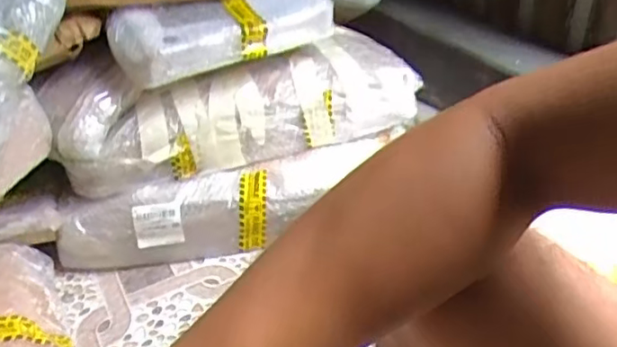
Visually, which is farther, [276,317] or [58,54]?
[58,54]

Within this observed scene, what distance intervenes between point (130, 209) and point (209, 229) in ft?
0.439

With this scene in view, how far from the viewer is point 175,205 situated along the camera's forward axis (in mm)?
1000

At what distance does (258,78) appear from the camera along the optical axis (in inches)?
42.03

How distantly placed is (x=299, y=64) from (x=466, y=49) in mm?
401

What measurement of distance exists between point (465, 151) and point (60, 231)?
870 mm

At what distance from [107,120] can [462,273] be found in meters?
0.839

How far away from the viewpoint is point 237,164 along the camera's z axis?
1061 millimetres

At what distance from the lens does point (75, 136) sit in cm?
96.2

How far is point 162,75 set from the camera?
38.92 inches

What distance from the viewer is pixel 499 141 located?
0.280 m

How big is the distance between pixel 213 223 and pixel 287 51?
1.121 ft

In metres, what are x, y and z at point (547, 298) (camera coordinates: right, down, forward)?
(0.122, 0.064, 0.306)

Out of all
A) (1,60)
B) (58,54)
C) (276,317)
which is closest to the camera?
(276,317)

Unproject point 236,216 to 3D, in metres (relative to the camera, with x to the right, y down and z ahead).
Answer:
(-0.121, 0.072, 1.017)

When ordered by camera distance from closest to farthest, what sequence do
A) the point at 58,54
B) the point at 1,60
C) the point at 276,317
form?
the point at 276,317, the point at 1,60, the point at 58,54

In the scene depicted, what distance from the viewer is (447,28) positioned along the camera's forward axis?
50.17 inches

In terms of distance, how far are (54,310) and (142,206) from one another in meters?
0.211

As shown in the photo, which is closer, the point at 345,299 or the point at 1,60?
the point at 345,299

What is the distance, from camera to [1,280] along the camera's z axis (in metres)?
0.890

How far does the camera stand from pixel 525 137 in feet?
0.909

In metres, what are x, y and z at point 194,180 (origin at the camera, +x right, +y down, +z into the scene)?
(-0.195, 0.012, 1.029)
